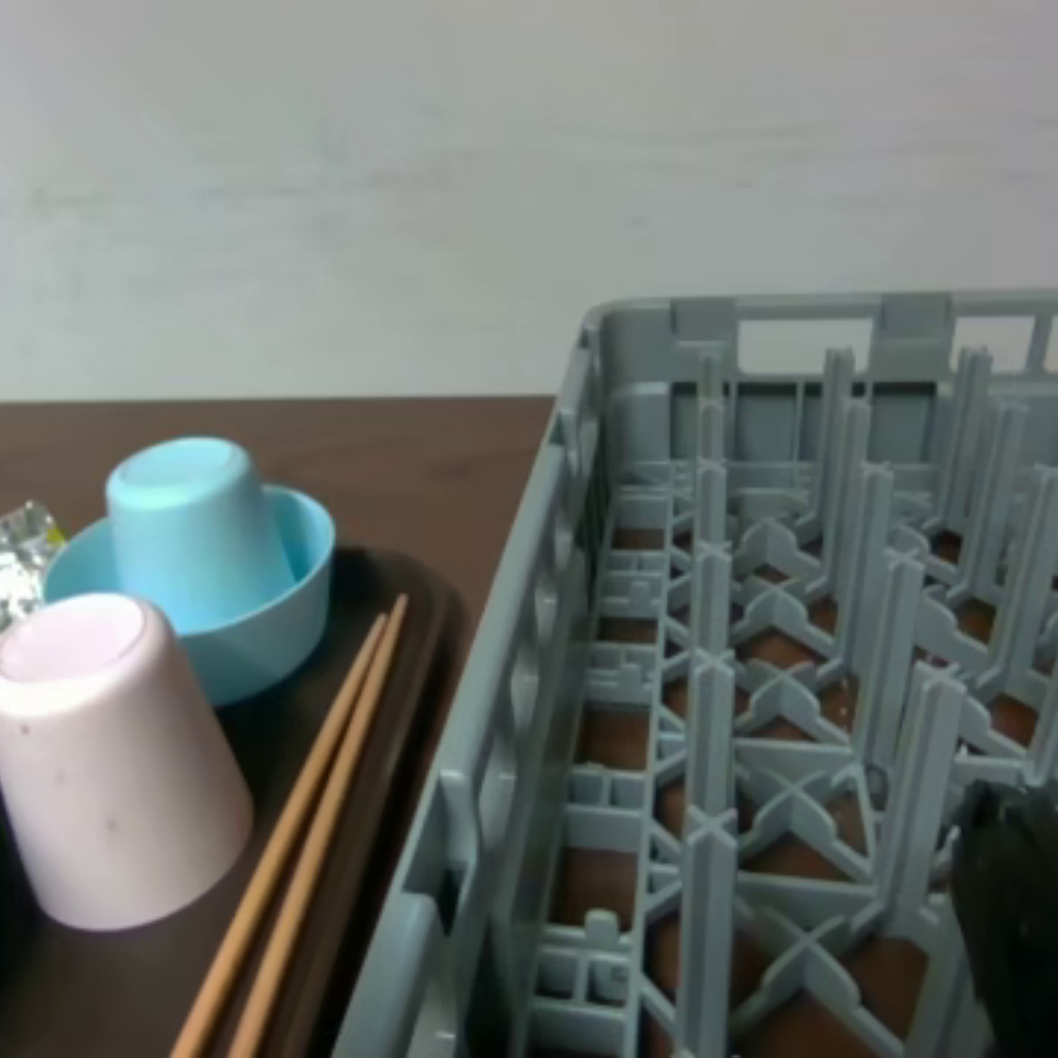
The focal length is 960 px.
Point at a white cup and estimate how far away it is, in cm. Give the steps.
Pixel: (113, 762)
Endpoints: (53, 607), (168, 912)
Size in pixels = √((168 - 53)² + (912 - 607)²) = 326 px
Physical size ≈ 9.8 cm
Distance from the camera = focal length · physical size / size in pixels = 960 · 9.8 / 326 = 28.9 cm
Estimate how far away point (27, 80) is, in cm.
58.1
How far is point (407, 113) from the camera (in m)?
0.55
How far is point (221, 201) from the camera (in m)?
0.59
